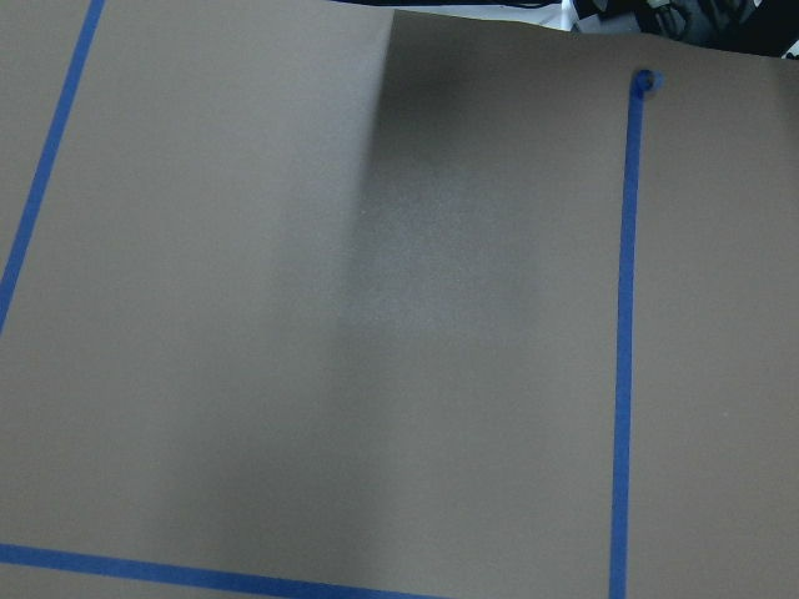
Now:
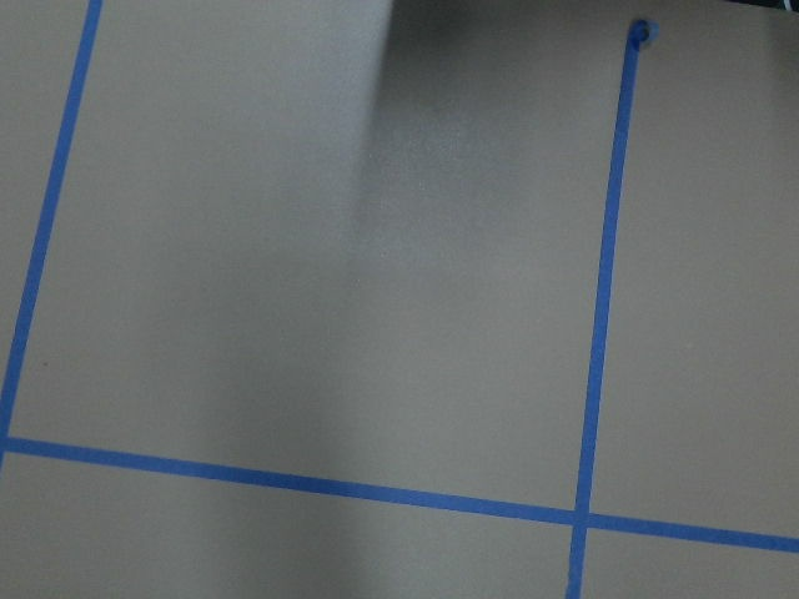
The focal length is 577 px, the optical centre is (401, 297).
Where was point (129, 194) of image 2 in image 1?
[101, 256]
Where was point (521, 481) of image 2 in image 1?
[543, 578]
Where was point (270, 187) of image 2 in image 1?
[254, 247]
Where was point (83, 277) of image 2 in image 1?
[44, 348]
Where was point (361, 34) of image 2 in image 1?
[352, 89]
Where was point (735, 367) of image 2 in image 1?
[780, 437]
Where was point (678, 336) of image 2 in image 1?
[712, 403]
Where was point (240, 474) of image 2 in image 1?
[212, 576]
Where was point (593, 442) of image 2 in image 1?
[624, 529]
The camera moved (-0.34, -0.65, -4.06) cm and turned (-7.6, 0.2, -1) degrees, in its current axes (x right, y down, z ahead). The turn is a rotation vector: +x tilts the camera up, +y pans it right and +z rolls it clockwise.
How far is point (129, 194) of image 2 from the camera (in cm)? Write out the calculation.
Same point in image 1: (101, 256)
Lens distortion: small
Without the rotation = (101, 256) rotated by (7.6, -0.2, 1) degrees = (94, 172)
Shift in x = 94 - 129 = -35 px
Pixels from centre = 94 - 401 = -307 px
Depth = (focal length * move right - pixels from centre * move ahead) / shift = (577 * (-0.34) - (-307) * (-4.06)) / (-35) = (-196.18 - 1246.42) / (-35) = -1442.6 / (-35) = 41.2 cm
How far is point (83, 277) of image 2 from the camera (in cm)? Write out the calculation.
Same point in image 1: (44, 348)
Lens distortion: small
Without the rotation = (44, 348) rotated by (7.6, -0.2, 1) degrees = (42, 265)
Shift in x = 42 - 83 = -41 px
Pixels from centre = 42 - 401 = -359 px
Depth = (focal length * move right - pixels from centre * move ahead) / shift = (577 * (-0.34) - (-359) * (-4.06)) / (-41) = (-196.18 - 1457.54) / (-41) = -1653.72 / (-41) = 40.3 cm
